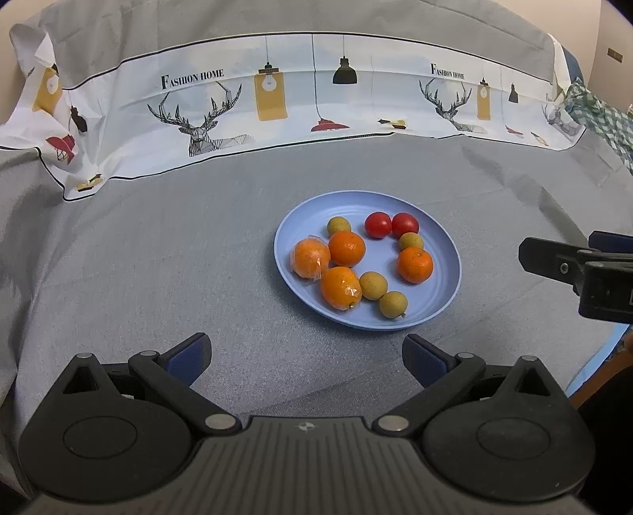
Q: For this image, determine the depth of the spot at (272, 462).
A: 4.8 cm
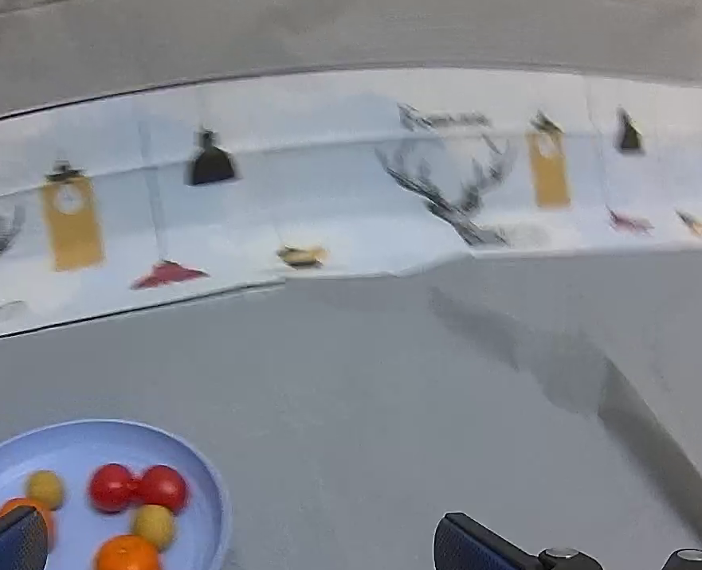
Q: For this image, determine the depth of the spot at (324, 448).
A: 40.0 cm
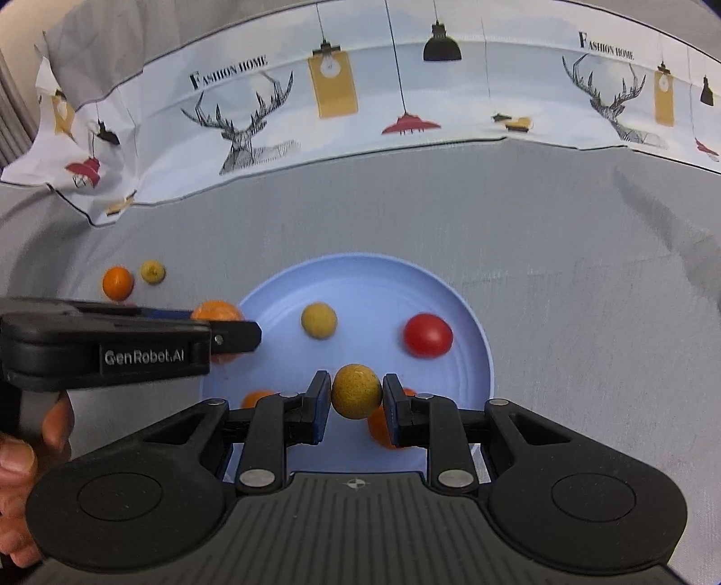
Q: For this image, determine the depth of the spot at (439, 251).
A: 28.8 cm
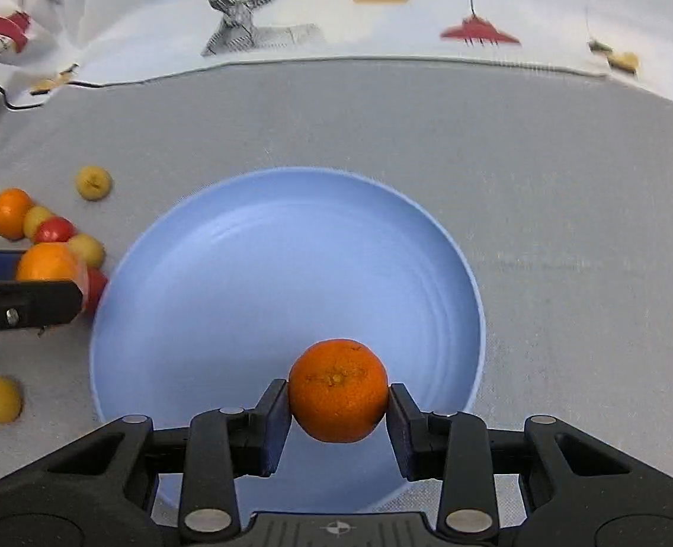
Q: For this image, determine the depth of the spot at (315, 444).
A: 19.6 cm
